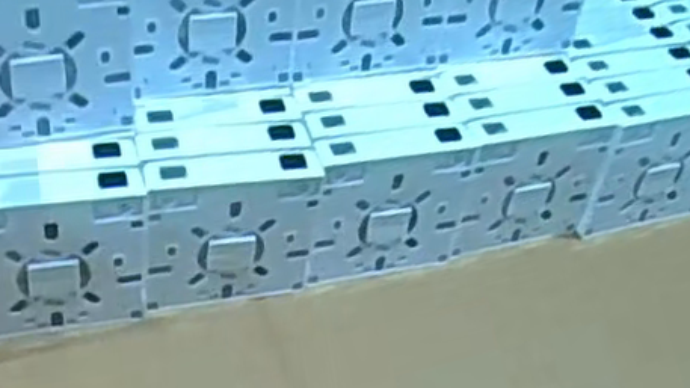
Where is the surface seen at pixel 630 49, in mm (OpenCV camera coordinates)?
(173, -88, 619)

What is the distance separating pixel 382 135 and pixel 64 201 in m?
0.163

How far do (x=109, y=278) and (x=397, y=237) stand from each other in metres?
0.156

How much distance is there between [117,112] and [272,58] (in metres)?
0.088

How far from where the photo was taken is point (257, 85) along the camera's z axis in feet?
1.751

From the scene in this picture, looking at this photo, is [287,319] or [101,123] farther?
[287,319]

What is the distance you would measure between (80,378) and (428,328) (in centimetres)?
18.1

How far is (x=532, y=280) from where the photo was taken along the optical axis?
589 millimetres

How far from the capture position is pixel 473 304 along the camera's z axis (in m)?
0.562

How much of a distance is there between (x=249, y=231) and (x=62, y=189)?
0.313ft

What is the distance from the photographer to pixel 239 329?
1.728 feet

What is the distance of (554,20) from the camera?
0.582 meters

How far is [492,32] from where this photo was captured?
0.575 meters

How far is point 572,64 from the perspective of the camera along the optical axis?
59.8 centimetres

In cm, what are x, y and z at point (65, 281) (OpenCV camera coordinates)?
(-13.5, 4.2, 49.1)

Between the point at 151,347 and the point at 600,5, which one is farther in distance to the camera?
the point at 600,5

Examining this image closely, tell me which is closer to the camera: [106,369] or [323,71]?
[106,369]

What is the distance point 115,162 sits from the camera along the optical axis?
0.481 m

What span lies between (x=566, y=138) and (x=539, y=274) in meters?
0.086

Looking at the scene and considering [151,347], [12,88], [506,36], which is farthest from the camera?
[506,36]

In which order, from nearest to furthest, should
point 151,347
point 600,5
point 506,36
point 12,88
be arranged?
1. point 12,88
2. point 151,347
3. point 506,36
4. point 600,5

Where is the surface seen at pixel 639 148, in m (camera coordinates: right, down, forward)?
(0.167, -0.026, 0.581)

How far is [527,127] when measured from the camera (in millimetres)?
549
